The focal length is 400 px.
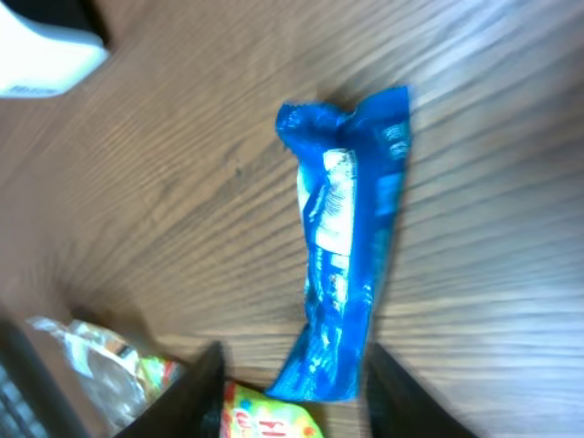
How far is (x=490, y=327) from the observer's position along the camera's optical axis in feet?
0.645

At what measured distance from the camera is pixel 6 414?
54.8 cm

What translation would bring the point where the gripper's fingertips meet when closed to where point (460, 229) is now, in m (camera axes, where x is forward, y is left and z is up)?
(0.089, -0.079, 0.030)

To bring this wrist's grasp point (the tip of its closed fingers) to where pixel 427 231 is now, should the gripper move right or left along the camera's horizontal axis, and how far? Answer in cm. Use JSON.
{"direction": "right", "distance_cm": 6.7}

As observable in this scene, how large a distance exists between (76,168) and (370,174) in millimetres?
278

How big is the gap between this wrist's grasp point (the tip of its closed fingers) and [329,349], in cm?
11.8

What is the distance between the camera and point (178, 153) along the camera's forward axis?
0.263 metres

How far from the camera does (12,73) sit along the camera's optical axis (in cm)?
23.3

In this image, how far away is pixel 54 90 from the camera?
28.3 cm

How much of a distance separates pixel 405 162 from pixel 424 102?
0.027 m

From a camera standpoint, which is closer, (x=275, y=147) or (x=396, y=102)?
(x=396, y=102)

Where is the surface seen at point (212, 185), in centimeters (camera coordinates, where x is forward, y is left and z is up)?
(25.8, 5.2, 2.2)

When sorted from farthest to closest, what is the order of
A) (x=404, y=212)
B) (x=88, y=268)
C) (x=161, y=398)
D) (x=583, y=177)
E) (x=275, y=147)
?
1. (x=88, y=268)
2. (x=275, y=147)
3. (x=404, y=212)
4. (x=583, y=177)
5. (x=161, y=398)

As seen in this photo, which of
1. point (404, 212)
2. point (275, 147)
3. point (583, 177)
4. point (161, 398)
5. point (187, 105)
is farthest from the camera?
point (187, 105)

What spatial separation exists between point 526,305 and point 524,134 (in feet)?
0.266

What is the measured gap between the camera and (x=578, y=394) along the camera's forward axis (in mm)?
187

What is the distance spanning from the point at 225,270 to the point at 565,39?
0.759 feet

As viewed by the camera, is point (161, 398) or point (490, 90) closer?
point (161, 398)

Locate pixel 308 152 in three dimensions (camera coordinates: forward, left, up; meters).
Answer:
(0.174, -0.007, 0.029)

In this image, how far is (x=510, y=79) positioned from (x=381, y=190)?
6.5 cm

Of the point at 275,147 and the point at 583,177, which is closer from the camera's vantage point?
the point at 583,177

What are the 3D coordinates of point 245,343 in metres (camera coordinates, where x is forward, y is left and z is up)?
(0.310, 0.037, -0.098)

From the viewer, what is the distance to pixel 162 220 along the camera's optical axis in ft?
0.990

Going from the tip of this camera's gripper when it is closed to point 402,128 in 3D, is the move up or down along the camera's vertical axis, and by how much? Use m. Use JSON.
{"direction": "up", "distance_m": 0.074}

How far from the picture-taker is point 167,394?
0.218 feet

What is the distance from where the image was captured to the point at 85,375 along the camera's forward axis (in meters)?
0.422

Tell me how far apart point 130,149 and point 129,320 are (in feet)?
0.645
